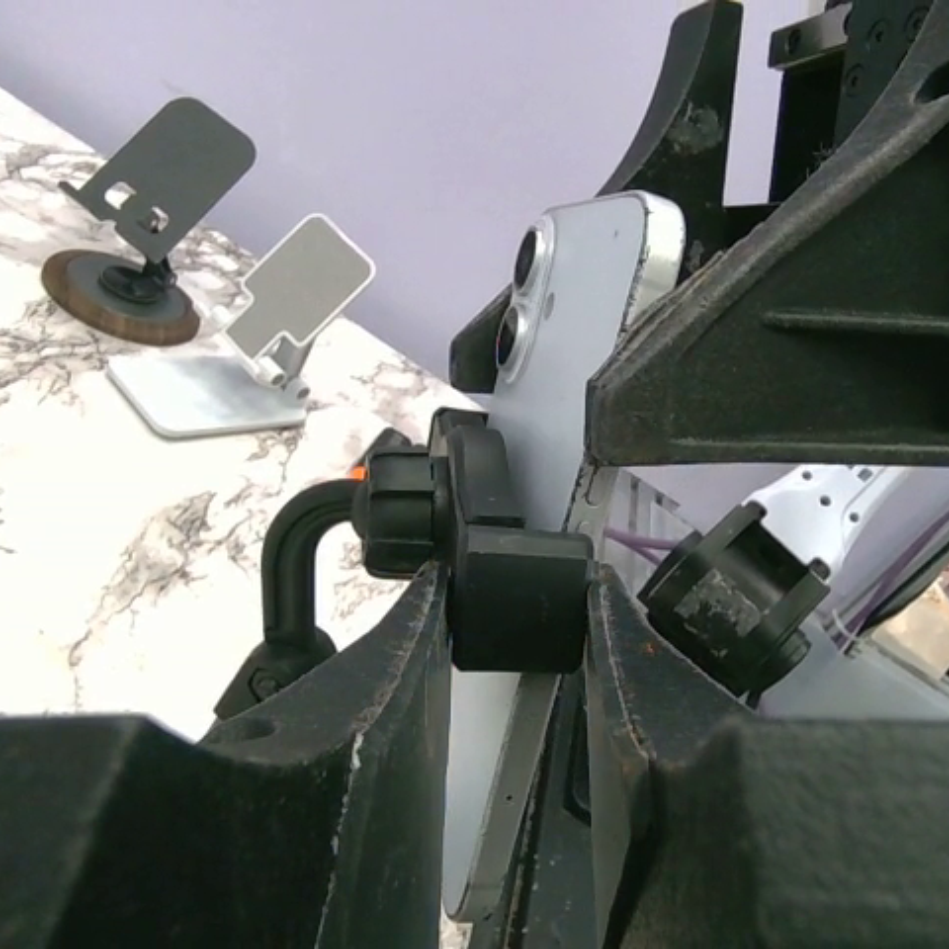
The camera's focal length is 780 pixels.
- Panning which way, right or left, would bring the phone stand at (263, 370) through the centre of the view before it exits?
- Left.
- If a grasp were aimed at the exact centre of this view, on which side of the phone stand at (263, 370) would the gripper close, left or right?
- Right.
